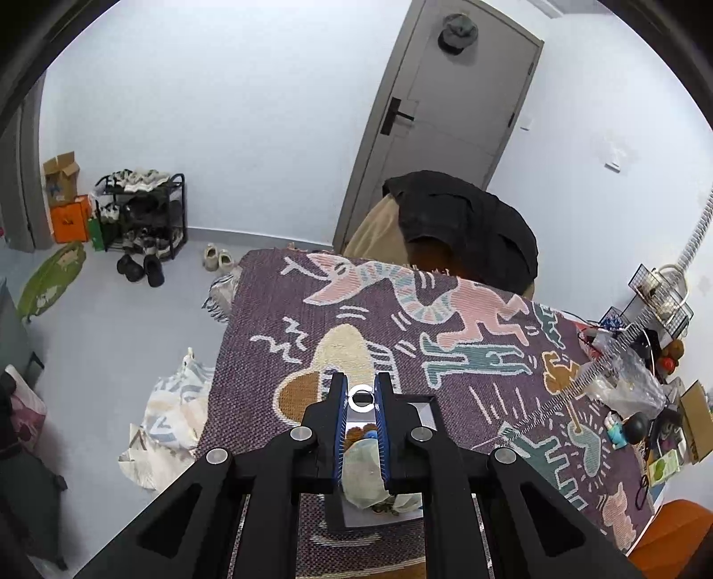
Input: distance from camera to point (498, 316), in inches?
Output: 19 inches.
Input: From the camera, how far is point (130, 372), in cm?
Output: 85 centimetres.
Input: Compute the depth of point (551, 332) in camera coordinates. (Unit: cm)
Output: 52 centimetres.
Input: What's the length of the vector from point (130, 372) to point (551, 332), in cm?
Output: 148 centimetres.
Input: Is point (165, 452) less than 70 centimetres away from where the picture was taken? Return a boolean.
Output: True
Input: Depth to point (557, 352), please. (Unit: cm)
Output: 47 centimetres.
